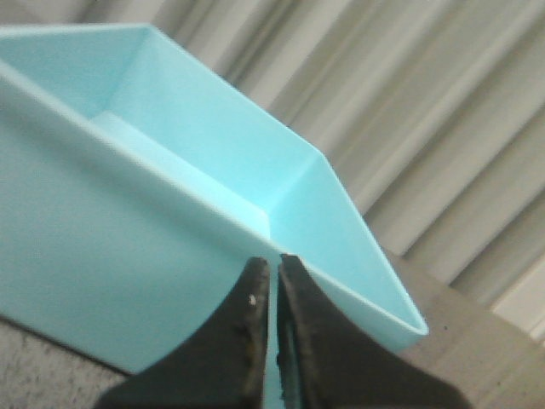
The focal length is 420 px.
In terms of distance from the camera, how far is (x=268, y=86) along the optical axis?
627 millimetres

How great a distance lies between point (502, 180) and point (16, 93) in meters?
0.804

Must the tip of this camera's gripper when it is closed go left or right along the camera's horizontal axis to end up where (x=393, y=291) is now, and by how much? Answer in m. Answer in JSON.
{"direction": "right", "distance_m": 0.071}

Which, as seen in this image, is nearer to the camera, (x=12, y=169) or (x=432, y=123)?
(x=12, y=169)

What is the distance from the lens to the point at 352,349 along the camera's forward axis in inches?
2.63

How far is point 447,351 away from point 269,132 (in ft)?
1.191

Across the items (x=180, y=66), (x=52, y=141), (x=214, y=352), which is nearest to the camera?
(x=214, y=352)

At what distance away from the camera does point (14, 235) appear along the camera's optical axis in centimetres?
17.5

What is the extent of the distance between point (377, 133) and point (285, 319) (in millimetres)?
655

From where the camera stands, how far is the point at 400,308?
0.765ft

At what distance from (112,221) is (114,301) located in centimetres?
4.1

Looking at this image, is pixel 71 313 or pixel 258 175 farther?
pixel 258 175

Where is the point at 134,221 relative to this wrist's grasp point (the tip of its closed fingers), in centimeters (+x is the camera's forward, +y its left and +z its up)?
(5.9, 5.7, 1.9)

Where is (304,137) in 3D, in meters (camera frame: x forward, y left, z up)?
(0.686, -0.051, 0.081)

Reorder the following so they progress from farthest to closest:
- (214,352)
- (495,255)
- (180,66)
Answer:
1. (495,255)
2. (180,66)
3. (214,352)

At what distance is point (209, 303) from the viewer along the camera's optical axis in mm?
194

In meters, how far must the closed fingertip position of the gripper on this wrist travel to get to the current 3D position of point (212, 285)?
0.079

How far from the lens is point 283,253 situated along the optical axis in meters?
0.186

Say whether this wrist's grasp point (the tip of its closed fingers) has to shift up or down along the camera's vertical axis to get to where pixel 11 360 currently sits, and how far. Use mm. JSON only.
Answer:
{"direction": "down", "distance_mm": 42}

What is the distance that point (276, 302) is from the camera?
0.103 meters

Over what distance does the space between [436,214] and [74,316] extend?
0.668 metres

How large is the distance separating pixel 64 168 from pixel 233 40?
47.1 centimetres

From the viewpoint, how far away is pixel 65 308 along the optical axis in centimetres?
19.1

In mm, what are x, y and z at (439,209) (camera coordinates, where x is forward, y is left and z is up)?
(740, -292, -38)

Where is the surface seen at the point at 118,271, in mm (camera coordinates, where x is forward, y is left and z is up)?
(184, 67, -37)

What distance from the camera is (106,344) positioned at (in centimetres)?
20.2

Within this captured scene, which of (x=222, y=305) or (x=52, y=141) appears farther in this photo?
(x=52, y=141)
